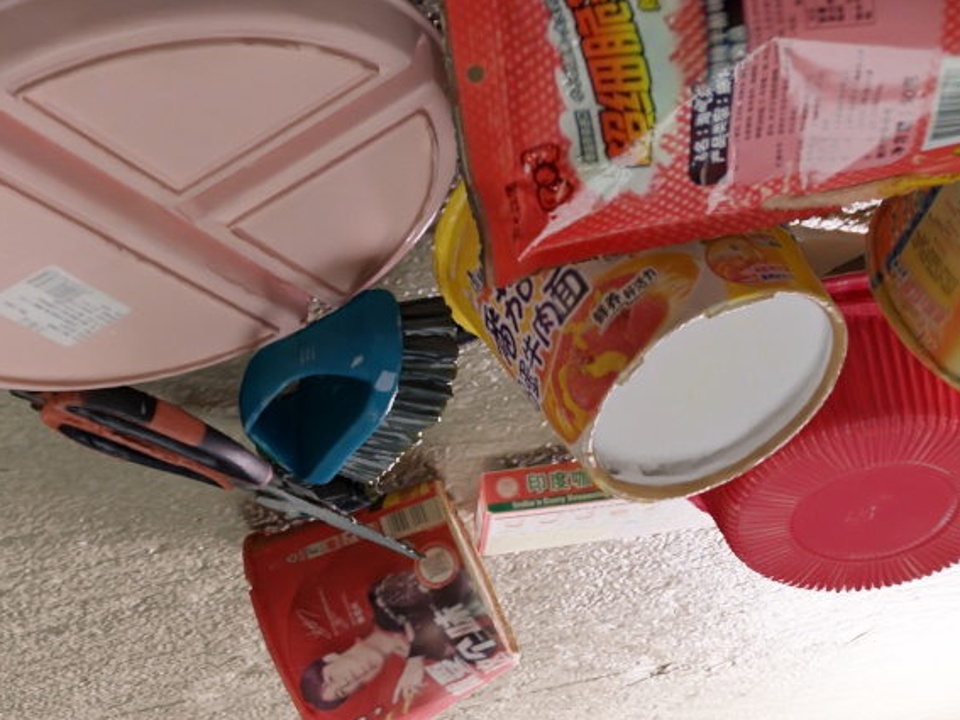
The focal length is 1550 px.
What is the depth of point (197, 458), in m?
0.70
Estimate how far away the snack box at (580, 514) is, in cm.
87.6
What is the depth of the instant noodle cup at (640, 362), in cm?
58.9
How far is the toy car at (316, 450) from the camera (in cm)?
74.7
